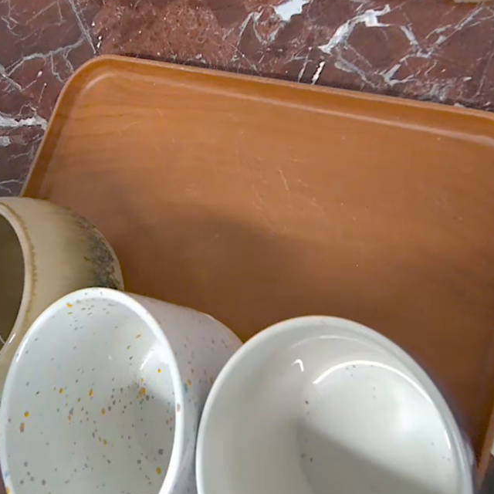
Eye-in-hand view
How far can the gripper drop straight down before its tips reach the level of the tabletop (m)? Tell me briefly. The fingertips are 0.172m off the tabletop.
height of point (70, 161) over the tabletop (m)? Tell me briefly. Point (70, 161) is 0.000m above the tabletop.
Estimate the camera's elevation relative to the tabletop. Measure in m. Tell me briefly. The lens's height over the tabletop is 0.266m.
